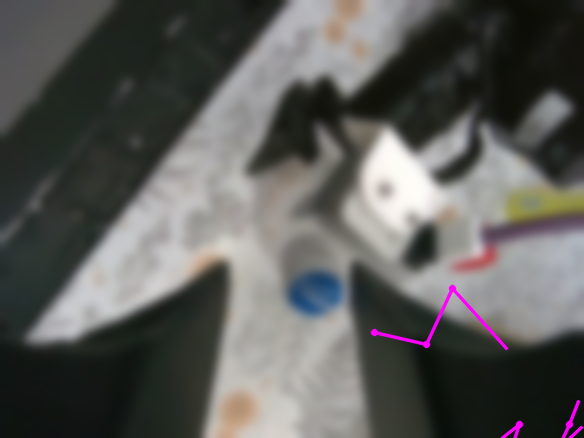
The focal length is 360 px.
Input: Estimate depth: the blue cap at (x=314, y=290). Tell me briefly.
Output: Around 6.3 inches.
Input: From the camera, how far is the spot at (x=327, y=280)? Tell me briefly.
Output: About 6.3 inches from the camera.
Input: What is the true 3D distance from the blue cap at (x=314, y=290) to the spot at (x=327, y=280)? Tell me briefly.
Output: approx 0.3 inches
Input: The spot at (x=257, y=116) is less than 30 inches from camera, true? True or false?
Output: True.
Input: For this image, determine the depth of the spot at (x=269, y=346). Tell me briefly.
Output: About 16.8 inches.
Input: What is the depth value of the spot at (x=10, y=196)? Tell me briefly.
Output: Around 13.3 inches.
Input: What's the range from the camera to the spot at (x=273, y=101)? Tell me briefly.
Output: Around 16.1 inches.
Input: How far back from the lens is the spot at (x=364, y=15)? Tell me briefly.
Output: 17.2 inches from the camera.
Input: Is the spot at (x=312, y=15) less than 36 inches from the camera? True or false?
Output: True.
